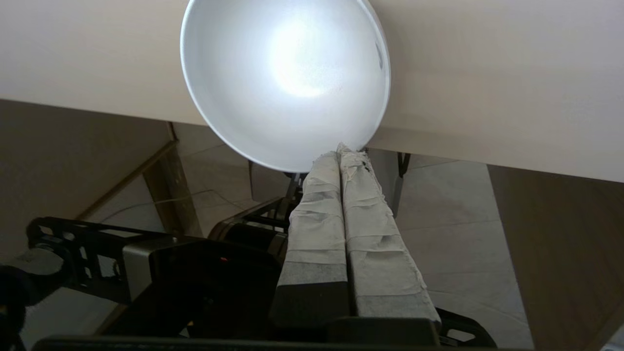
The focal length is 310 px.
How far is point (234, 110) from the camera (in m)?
0.201
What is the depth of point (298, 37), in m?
0.193
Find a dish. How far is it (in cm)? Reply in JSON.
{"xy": [285, 83], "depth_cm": 20.9}
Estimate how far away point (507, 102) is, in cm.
19.8
